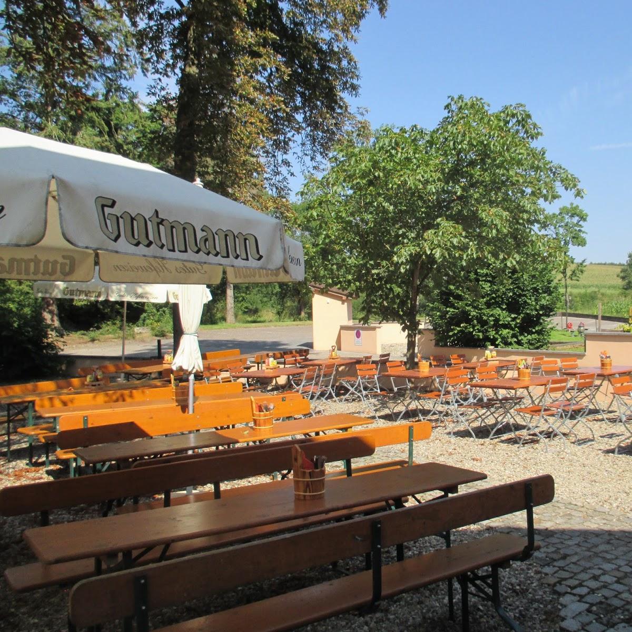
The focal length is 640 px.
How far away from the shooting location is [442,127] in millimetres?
11453

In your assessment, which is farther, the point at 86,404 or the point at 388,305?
the point at 388,305

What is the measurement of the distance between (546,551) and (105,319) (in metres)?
32.8

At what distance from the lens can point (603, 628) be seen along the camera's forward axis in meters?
3.16

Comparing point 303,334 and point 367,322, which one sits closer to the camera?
point 367,322

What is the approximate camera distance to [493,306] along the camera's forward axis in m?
15.6

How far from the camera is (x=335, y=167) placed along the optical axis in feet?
39.2

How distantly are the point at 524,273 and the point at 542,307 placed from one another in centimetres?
187

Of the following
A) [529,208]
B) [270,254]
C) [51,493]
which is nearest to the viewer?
[51,493]

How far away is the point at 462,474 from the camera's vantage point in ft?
12.0

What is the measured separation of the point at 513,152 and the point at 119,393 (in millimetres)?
7587

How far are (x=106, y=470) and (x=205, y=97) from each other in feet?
26.0

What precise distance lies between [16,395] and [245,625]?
230 inches

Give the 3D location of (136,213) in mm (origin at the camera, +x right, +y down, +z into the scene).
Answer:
(-919, -525, 3273)

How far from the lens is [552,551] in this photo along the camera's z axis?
4.18 m

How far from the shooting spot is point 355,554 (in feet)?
8.79

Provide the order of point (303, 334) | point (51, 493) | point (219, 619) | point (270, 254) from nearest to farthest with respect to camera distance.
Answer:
point (219, 619) → point (51, 493) → point (270, 254) → point (303, 334)

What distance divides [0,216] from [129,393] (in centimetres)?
468

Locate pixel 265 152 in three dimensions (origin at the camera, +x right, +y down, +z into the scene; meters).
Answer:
(-1.13, -3.61, 14.15)

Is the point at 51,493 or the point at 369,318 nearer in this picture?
the point at 51,493

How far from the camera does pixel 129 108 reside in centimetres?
2831

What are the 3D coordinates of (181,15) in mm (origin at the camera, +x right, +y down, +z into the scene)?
(-2549, -5725, 12148)

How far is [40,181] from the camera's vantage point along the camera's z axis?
283 centimetres
